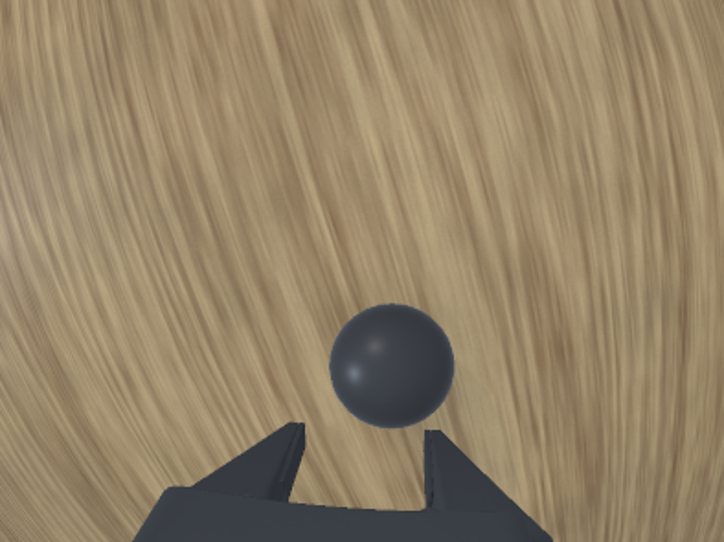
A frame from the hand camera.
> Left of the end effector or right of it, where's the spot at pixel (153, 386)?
I'm going with left.
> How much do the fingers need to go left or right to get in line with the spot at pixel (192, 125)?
Probably 6.7 cm left.
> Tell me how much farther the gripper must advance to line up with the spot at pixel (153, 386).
Around 4.2 cm forward.
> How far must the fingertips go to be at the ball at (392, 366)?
About 2.7 cm straight-line.
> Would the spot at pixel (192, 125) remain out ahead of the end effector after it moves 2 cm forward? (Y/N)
Y
